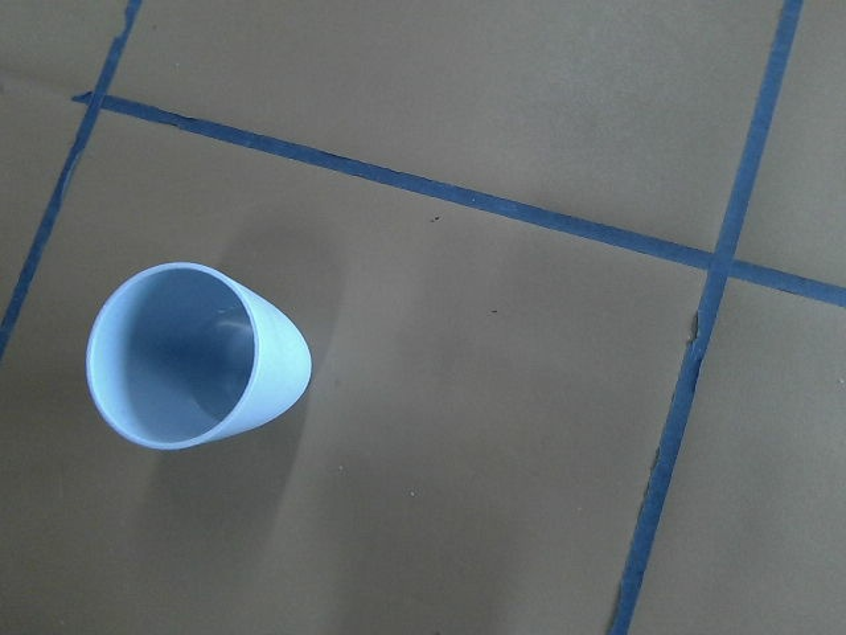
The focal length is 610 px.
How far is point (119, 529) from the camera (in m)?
0.358
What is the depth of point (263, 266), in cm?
36.8
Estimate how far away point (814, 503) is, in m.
0.310
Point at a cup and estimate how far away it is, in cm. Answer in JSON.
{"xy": [194, 360], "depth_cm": 33.0}
